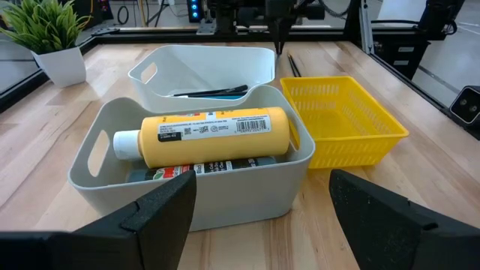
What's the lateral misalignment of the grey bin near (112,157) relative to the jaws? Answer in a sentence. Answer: Lining my fingers up with the grey bin near (112,157) takes a sideways move of 13.7 centimeters to the left.
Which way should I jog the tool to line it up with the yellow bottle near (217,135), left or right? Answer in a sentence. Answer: Aligning the TCP with the yellow bottle near (217,135) requires a shift to the left.
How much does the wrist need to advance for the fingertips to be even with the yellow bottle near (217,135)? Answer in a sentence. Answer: The approach depth from the fingertips to the yellow bottle near (217,135) is about 11.1 centimeters.
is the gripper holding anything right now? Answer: no, its dark fingers are open with nothing between them.
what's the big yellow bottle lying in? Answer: the front grey bin
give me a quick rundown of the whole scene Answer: a wooden tabletop holds a grey bin with a yellow bottle in it, a whitish bin behind that, and a yellow basket on the right. a green plant in a white pot sits at the back left. dark gripper fingers show at the bottom, and there's some dark equipment along the back.
